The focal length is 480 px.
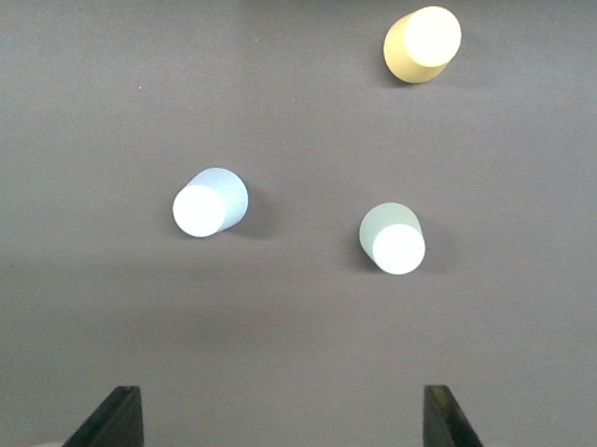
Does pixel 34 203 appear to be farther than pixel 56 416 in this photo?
No

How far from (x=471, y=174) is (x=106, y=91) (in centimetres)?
45.1

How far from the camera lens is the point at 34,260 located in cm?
62.8

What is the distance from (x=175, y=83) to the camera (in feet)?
1.889

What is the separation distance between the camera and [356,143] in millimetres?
579

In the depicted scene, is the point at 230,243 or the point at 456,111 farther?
the point at 230,243

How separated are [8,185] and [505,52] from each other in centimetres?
62.8

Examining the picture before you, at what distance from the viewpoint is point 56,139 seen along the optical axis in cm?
59.6

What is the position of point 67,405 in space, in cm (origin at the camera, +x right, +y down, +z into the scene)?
(-32.4, 25.5, 66.8)

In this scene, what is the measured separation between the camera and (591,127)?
56.1cm

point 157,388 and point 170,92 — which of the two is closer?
point 170,92

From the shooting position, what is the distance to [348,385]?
64.1cm

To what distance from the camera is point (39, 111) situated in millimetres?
590

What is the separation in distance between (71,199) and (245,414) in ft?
1.202

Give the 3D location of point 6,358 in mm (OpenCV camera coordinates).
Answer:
(-402, 186, 658)

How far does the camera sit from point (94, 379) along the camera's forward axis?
25.90 inches

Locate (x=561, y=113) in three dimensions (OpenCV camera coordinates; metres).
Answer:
(0.310, -0.129, 0.560)

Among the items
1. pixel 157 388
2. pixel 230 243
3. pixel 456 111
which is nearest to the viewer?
pixel 456 111

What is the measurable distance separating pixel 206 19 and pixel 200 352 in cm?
41.7

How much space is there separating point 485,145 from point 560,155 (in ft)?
0.297

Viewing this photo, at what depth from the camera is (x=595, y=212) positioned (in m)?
0.580

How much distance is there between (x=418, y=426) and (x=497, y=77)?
1.515ft

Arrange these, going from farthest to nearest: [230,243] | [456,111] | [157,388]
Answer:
[157,388] → [230,243] → [456,111]
